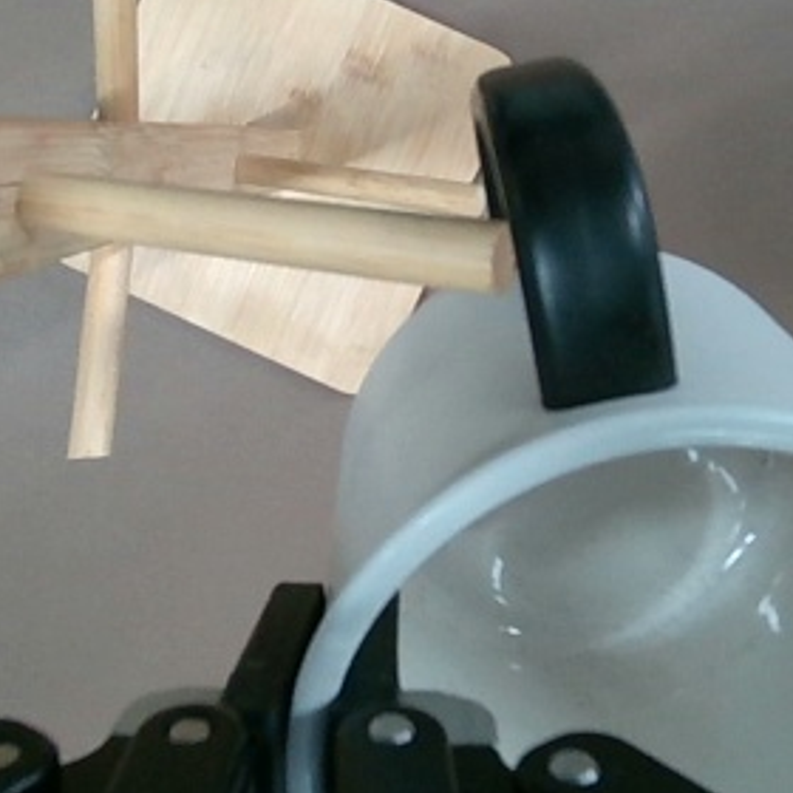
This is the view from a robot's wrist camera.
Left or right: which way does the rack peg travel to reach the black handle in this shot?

Right.

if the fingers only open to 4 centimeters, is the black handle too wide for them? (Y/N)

N.

